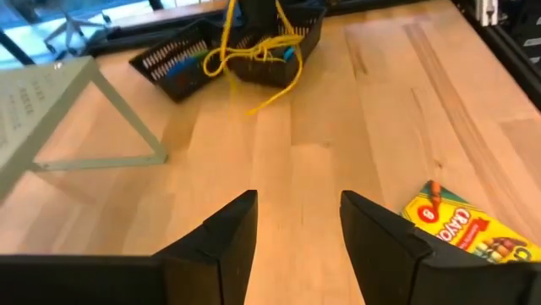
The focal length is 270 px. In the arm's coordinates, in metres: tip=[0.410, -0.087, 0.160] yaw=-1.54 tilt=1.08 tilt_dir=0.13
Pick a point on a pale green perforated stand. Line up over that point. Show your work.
Pale green perforated stand: pixel (42, 89)
Spot straight below the gripper: (319, 303)
Gap right in the image ≈ -0.213 m
Gap up in the image ≈ 0.138 m
Image right, in the arm's axes = (cos(yaw), sin(yaw)) = (cos(-1.54), sin(-1.54)) = (0.031, -1.000)
Image up, in the arm's axes = (-sin(yaw), cos(yaw)) = (1.000, 0.031)
Move = gap right · image right + gap up · image up = -0.213 · (0.031, -1.000) + 0.138 · (1.000, 0.031) = (0.131, 0.217) m
New position = tip + move = (0.410, -0.087) + (0.131, 0.217) = (0.541, 0.130) m
Length of the move = √(0.131² + 0.217²) = 0.253 m
Lined up before the move (within 0.02 m)? 0.253 ≥ 0.02, so no
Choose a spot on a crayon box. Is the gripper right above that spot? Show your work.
Crayon box: pixel (438, 211)
Spot straight below the gripper: (319, 303)
Gap right in the image ≈ 0.117 m
Gap up in the image ≈ 0.067 m
Image right, in the arm's axes = (cos(yaw), sin(yaw)) = (cos(-1.54), sin(-1.54)) = (0.031, -1.000)
Image up, in the arm's axes = (-sin(yaw), cos(yaw)) = (1.000, 0.031)
Move = gap right · image right + gap up · image up = 0.117 · (0.031, -1.000) + 0.067 · (1.000, 0.031) = (0.071, -0.115) m
New position = tip + move = (0.410, -0.087) + (0.071, -0.115) = (0.481, -0.202) m
Length of the move = √(0.071² + (-0.115)²) = 0.135 m
Lined up (within 0.02 m)? 0.135 ≥ 0.02, so no
